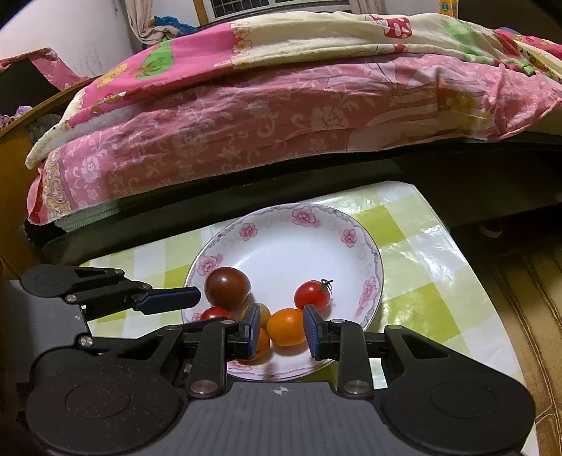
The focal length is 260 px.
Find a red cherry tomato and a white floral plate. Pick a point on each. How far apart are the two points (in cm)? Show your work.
Red cherry tomato: pixel (313, 292), depth ≈ 20.7 cm
White floral plate: pixel (283, 246), depth ≈ 27.8 cm
Offset across the image ≈ 4.4 cm
Depth offset = 27.8 - 20.7 = 7.1 cm
Distance = √(offset across the image² + depth offset²) = √(4.4² + 7.1²) = 8.4 cm
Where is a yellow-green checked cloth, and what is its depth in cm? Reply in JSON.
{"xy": [432, 292], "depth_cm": 20.6}
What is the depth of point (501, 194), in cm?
33.2
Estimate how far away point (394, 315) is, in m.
0.205
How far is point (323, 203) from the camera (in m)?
0.308
